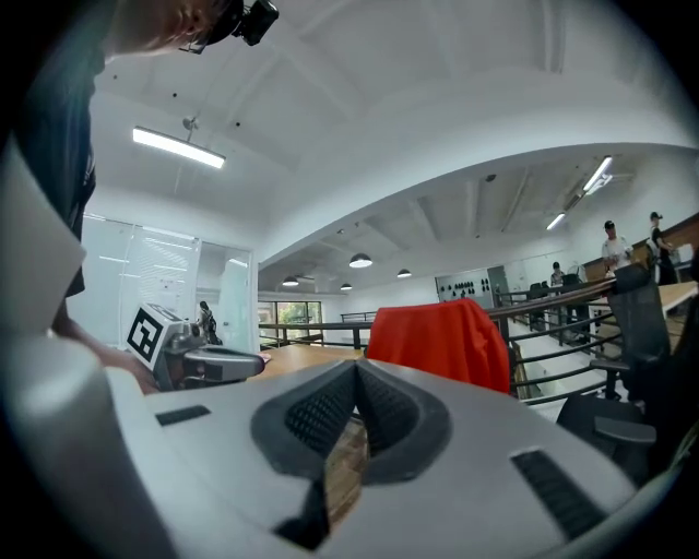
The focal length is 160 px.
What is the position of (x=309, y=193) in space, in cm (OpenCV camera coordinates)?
(-72.5, -135.6, 243.8)

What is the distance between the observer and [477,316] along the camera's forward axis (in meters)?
0.357

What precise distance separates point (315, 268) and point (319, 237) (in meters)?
5.113

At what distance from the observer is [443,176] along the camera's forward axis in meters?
1.281

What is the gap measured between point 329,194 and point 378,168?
0.775 m

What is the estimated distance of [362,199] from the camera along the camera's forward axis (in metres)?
1.782

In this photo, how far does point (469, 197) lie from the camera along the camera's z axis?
376.6 centimetres

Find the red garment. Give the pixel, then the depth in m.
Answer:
[439, 343], 0.362 m

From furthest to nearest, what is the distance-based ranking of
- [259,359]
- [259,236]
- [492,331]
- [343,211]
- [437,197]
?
[437,197] → [259,236] → [343,211] → [492,331] → [259,359]

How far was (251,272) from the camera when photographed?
9.592 ft

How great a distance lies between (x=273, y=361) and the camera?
118.5 cm

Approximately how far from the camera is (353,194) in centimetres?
187.5

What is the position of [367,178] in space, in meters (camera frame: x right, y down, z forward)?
(0.153, -1.185, 1.787)

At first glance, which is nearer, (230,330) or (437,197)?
(230,330)

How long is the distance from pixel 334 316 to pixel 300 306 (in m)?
1.678

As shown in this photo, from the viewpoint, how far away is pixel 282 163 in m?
2.550

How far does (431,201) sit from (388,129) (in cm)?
300.0

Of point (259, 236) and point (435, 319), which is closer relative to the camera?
point (435, 319)
